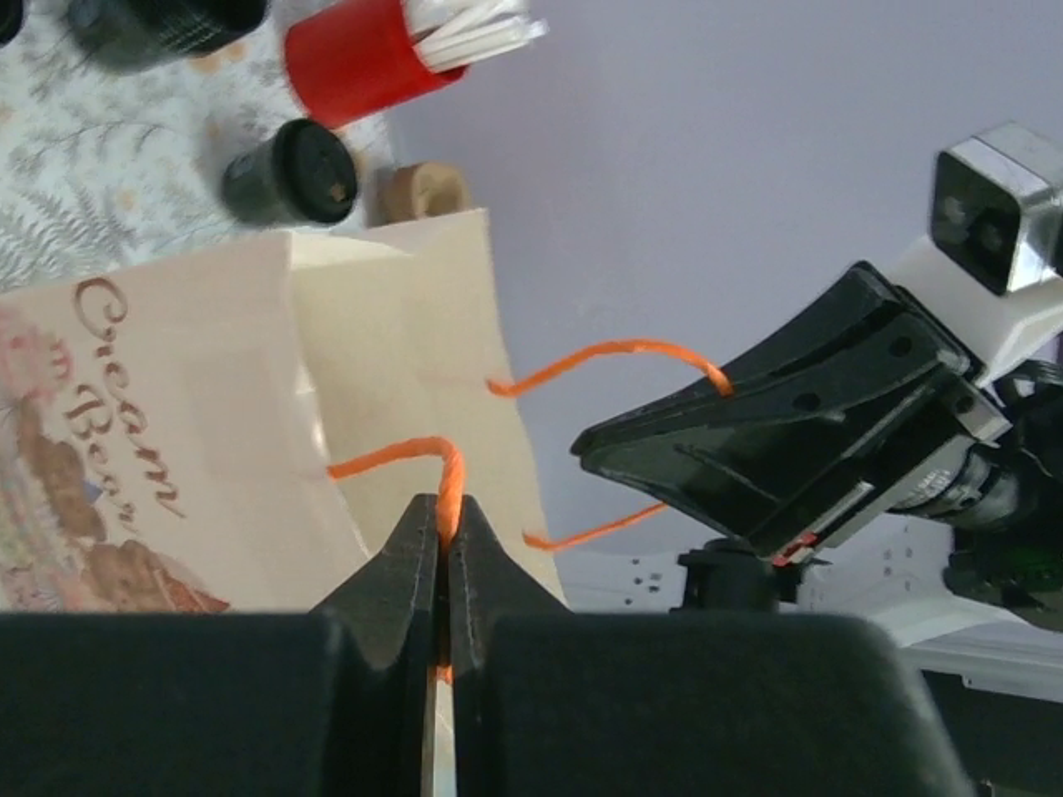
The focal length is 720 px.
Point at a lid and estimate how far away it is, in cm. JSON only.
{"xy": [316, 173], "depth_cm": 58.3}
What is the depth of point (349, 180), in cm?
61.4
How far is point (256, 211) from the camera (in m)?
0.617
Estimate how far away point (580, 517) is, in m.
1.011
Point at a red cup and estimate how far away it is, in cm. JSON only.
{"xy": [354, 65], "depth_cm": 66.5}
